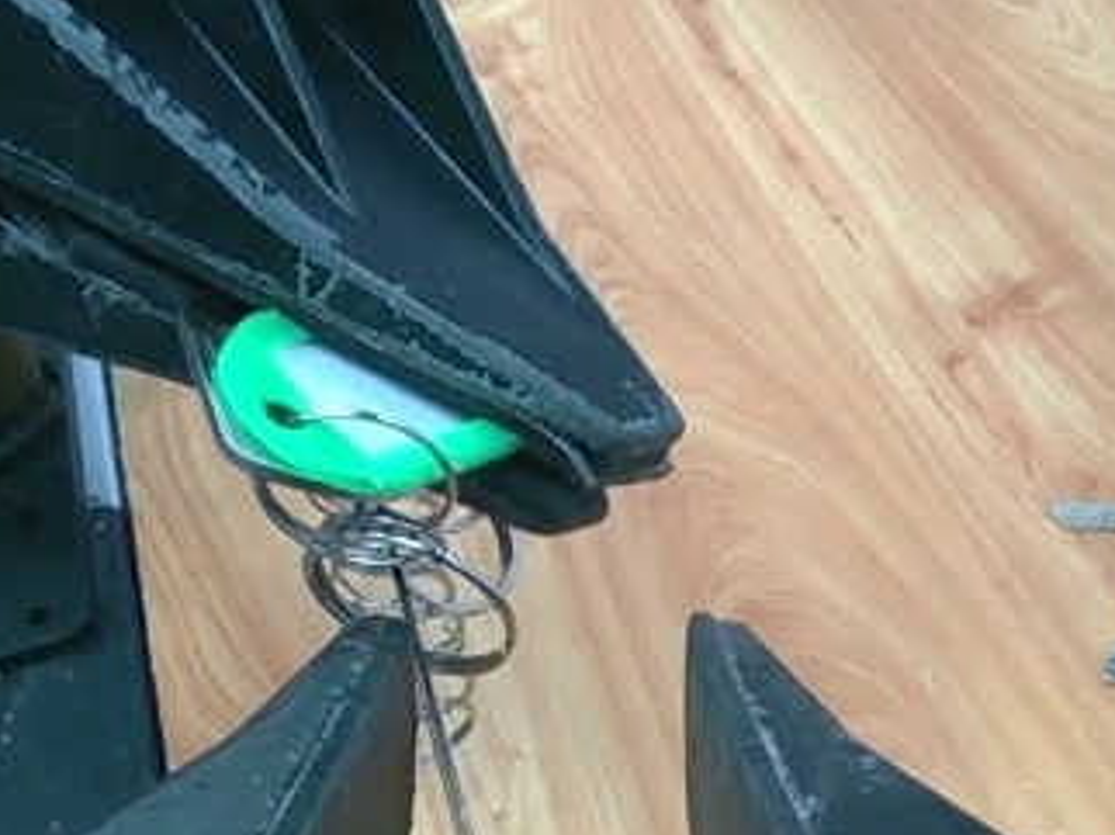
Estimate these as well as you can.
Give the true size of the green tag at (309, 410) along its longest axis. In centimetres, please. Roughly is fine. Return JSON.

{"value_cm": 2}

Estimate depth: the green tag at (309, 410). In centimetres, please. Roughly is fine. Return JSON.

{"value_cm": 13}

